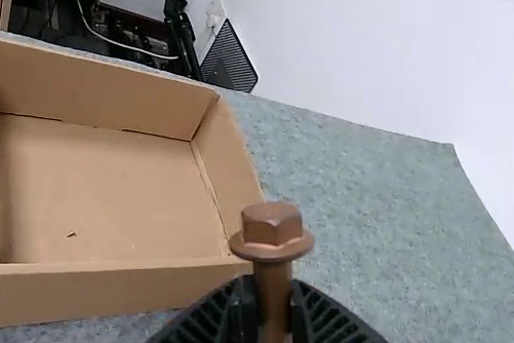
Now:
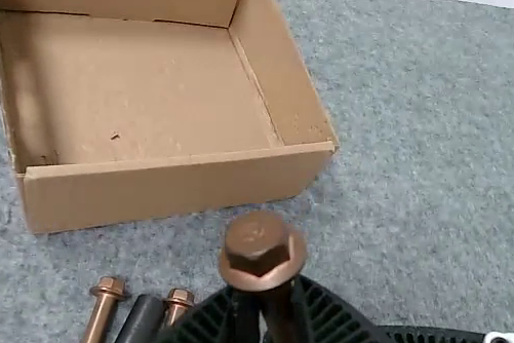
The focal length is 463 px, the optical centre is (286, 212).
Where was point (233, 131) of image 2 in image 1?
[187, 236]
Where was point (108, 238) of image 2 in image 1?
[51, 336]
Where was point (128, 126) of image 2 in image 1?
[86, 226]
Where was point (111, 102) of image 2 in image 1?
[72, 201]
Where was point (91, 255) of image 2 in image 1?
out of view
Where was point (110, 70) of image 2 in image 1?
[75, 172]
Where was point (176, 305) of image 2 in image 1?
out of view
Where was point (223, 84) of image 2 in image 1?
[181, 191]
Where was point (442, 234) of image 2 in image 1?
out of view
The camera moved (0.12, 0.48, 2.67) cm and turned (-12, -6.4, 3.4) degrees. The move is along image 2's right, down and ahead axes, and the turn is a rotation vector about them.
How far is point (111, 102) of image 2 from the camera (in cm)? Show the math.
In image 1: (72, 201)
Lens distortion: small
Without the rotation = (72, 201) rotated by (12, 6.4, -3.4) degrees = (125, 116)
Parallax in x = 125 − 111 = 14 px
Pixels from centre = 125 − 286 = -161 px
Depth = (focal length × move right − pixels from centre × move ahead) ÷ parallax = (463 × 0.12 − (-161) × 2.67) ÷ 14 = (55.56 − (-429.87)) ÷ 14 = 485.43 ÷ 14 = 34.7 cm
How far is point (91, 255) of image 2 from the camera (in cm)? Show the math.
In image 1: out of view, so can't triangulate
Estimated depth ≈ 28.4 cm
